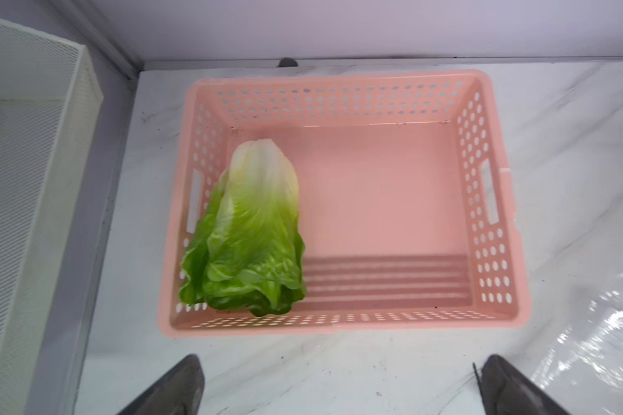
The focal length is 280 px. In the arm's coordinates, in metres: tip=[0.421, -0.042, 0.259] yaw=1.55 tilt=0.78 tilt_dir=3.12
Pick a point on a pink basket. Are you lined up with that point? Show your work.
Pink basket: at (342, 325)
Where the gripper would land if it went straight down: (348, 333)
Offset right in the picture ≈ -0.005 m
Offset up in the picture ≈ 0.006 m
Picture right, in the arm's axes = (cos(yaw), sin(yaw)) = (cos(1.55), sin(1.55)) = (0.021, 1.000)
Picture up, in the arm's axes = (-sin(yaw), cos(yaw)) = (-1.000, 0.021)
Move = offset right × picture right + offset up × picture up = -0.005 × (0.021, 1.000) + 0.006 × (-1.000, 0.021) = (-0.006, -0.005) m
New position = tip + move = (0.421, -0.042) + (-0.006, -0.005) = (0.415, -0.047) m
Length of the move = √((-0.006)² + (-0.005)²) = 0.008 m
Lined up (within 0.02 m)? 0.008 < 0.02, so yes
